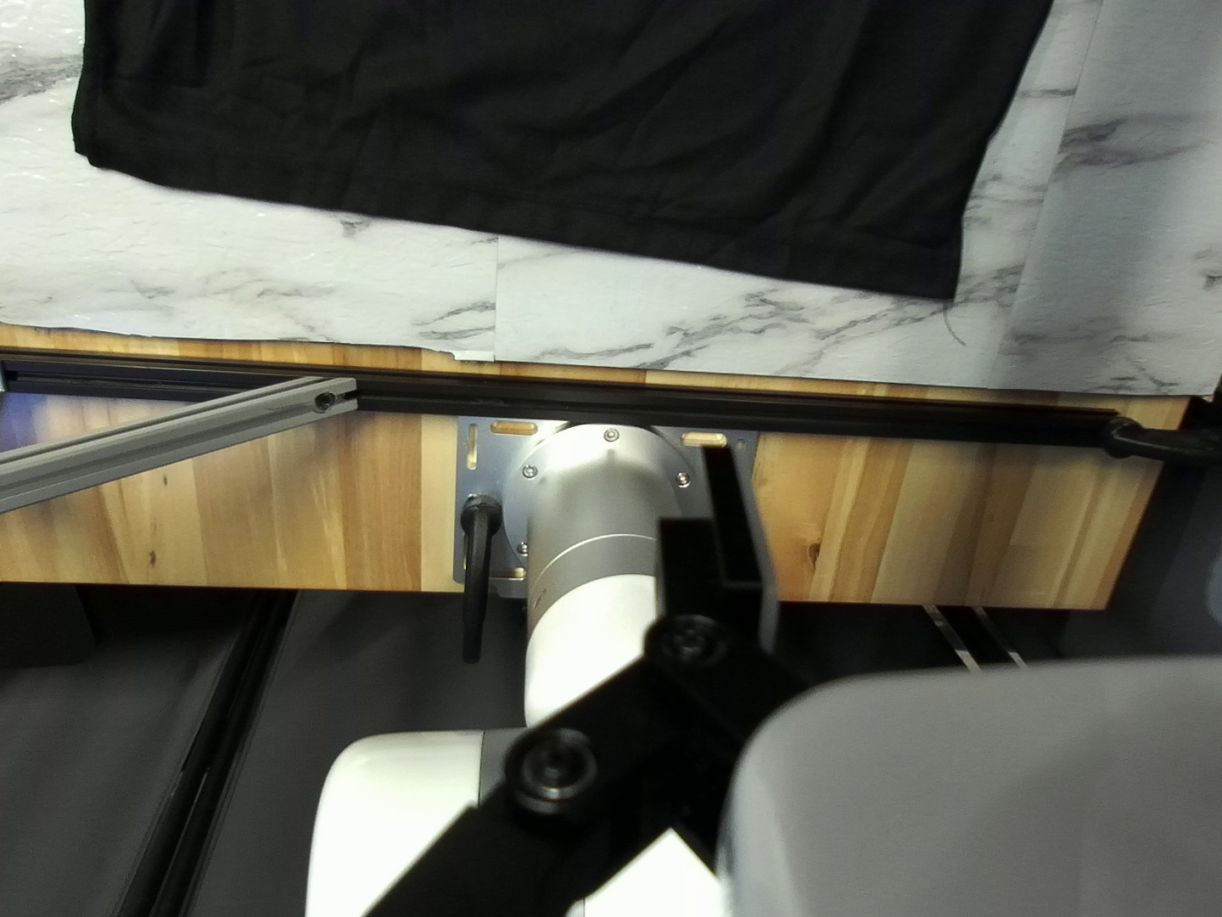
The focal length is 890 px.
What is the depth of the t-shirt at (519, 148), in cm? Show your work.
True span ≈ 47.2 cm
Edges: (77, 148), (984, 148)
Span in the image = 984 - 77 = 907 px
Distance from the camera = focal length × true span / span in the image = 890 × 47.2 / 907 = 46.3 cm
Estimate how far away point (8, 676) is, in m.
0.594
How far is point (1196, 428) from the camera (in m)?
0.581
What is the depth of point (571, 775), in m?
0.094
